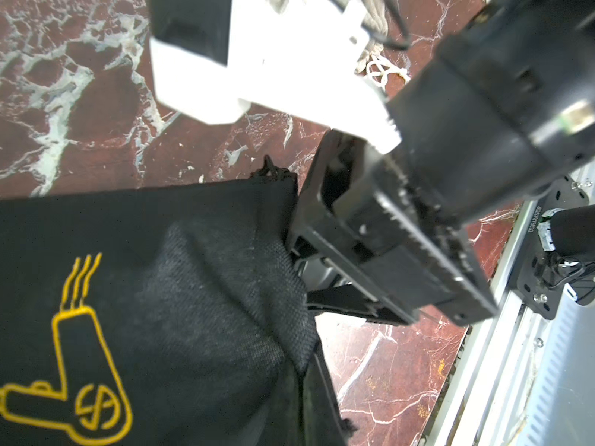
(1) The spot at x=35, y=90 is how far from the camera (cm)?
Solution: 20.2 centimetres
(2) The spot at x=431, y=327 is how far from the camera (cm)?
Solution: 27.0 centimetres
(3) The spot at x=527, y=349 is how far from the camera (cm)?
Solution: 29.7 centimetres
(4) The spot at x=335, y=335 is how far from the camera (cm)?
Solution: 23.8 centimetres
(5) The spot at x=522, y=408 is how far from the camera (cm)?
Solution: 28.0 centimetres
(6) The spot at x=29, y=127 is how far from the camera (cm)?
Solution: 19.7 centimetres
